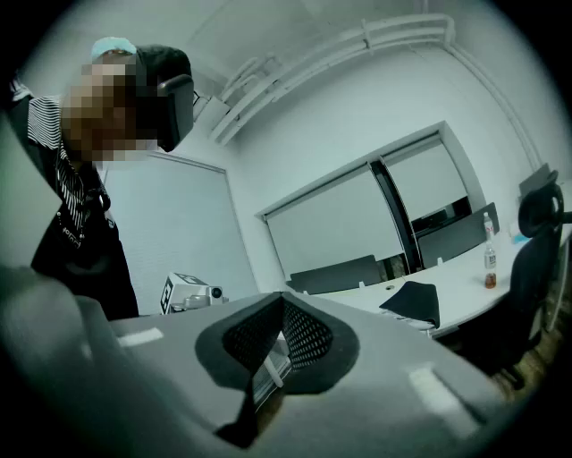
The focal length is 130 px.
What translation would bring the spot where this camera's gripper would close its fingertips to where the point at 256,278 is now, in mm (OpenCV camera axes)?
(-260, 456, 1141)

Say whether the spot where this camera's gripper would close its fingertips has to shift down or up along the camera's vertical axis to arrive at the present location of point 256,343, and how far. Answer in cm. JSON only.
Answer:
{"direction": "down", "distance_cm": 2.5}

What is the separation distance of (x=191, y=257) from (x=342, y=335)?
3.679ft

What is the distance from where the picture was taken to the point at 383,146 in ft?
2.754

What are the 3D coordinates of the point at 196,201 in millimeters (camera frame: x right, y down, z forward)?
(-781, -218, 1063)

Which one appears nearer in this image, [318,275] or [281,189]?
[318,275]

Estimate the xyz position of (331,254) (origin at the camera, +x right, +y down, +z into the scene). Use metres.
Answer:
(0.449, 0.271, 1.242)

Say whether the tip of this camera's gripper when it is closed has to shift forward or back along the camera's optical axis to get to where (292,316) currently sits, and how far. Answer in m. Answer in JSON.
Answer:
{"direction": "back", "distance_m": 0.021}

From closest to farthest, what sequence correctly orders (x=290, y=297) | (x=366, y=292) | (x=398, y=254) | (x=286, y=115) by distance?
(x=290, y=297) → (x=366, y=292) → (x=398, y=254) → (x=286, y=115)

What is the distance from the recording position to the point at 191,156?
1121 mm

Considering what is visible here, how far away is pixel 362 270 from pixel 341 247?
30.1cm

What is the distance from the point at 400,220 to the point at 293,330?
53.99 inches

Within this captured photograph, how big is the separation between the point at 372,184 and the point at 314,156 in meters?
0.584

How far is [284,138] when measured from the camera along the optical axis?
1317 millimetres

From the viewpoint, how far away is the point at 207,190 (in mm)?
1191

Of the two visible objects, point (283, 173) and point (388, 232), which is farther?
point (283, 173)

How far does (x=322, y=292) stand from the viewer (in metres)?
1.121

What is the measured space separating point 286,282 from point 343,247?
782 millimetres

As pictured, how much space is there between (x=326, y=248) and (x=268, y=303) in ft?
4.131

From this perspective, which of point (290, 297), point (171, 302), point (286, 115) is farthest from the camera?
point (286, 115)

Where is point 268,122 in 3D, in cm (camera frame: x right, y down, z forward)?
(-19.6, -128.6, 143.4)

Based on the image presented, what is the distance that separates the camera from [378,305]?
643mm

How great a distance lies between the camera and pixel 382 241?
1005 mm

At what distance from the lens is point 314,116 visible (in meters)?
1.129

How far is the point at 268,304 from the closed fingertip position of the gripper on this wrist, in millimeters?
19

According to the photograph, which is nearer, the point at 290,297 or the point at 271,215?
the point at 290,297

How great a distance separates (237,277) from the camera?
111.4 cm
